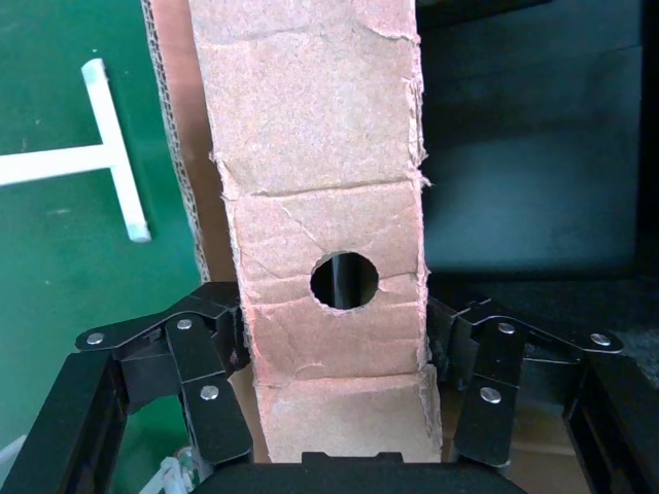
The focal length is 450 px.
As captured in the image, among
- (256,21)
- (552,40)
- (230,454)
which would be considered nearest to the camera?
(230,454)

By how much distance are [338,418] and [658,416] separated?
77 mm

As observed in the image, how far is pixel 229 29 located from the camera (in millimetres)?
109

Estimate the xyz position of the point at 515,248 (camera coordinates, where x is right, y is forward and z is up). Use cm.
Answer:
(16.1, 40.5, -0.2)

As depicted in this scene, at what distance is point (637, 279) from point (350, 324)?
0.33m

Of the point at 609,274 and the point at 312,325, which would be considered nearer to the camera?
the point at 312,325

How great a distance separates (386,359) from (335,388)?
0.70 inches

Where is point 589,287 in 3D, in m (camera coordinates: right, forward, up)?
(0.204, 0.369, -0.032)

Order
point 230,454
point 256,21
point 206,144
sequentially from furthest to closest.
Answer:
point 206,144 > point 256,21 > point 230,454

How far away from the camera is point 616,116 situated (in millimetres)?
351

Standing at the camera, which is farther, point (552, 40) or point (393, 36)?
point (552, 40)

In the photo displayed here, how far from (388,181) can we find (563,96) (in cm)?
30.1

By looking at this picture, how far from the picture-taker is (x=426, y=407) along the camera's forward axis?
0.14 m

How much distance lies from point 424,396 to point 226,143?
0.09m

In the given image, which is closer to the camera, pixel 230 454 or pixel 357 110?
pixel 230 454

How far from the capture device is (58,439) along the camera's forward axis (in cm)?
8.0

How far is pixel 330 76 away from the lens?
0.11m

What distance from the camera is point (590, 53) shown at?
33.8 centimetres

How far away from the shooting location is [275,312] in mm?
128

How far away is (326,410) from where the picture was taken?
13.5cm

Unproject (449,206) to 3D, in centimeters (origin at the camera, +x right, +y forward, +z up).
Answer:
(10.5, 40.9, 3.6)

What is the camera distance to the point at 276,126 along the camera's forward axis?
11.5 centimetres

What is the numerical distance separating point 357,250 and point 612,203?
333 millimetres
